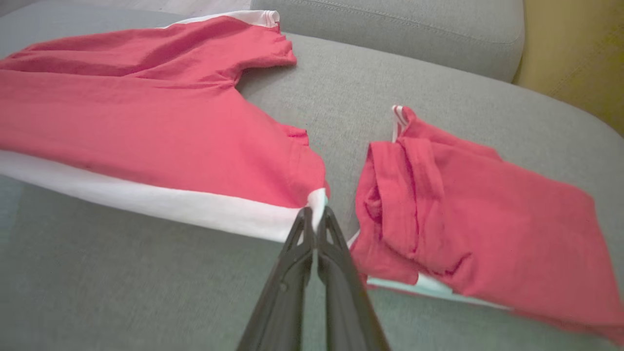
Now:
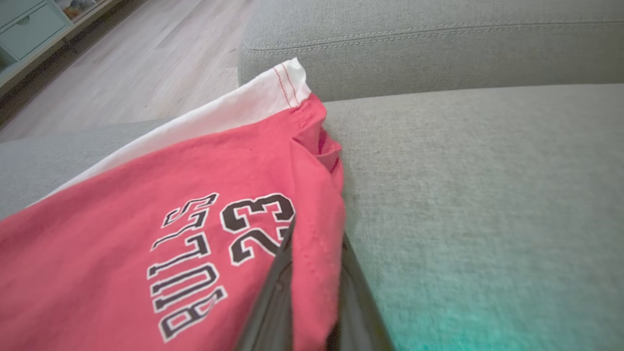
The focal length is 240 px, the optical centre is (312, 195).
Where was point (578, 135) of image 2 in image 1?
[372, 65]
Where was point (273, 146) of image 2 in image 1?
[257, 37]
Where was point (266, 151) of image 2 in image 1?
[253, 39]
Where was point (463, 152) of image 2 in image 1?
[327, 60]
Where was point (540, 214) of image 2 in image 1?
[335, 79]
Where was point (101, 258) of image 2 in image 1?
[186, 53]
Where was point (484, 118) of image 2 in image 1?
[346, 53]
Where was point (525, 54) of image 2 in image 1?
[418, 43]
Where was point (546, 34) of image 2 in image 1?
[431, 34]
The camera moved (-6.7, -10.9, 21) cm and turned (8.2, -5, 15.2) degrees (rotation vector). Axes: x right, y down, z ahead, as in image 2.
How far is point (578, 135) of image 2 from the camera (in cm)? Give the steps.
Same point in image 1: (372, 65)
Lens distortion: too large to triangulate
Depth by eye ≈ 11.1 cm
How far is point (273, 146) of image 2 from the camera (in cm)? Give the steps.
Same point in image 1: (257, 37)
Lens distortion: small
Corrected for the turn = (257, 37) rotated by (-8.2, 5, -15.2) degrees = (250, 100)
Parallax in y = 100 - 146 = -46 px
Pixels from centre = 100 - 195 = -95 px
Depth = (focal length × move down - pixels from centre × move ahead) / parallax = (240 × (-10.9) - (-95) × 21) / (-46) = (-2616 - (-1995)) / (-46) = -621 / (-46) = 13.5 cm
